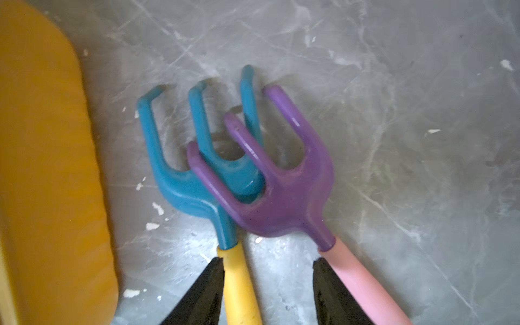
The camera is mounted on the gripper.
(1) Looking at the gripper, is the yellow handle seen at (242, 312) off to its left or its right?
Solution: Left
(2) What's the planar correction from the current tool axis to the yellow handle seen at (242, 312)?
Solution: Left by 0.6 inches, down by 2.0 inches
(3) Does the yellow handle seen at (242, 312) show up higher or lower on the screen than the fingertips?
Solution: Lower
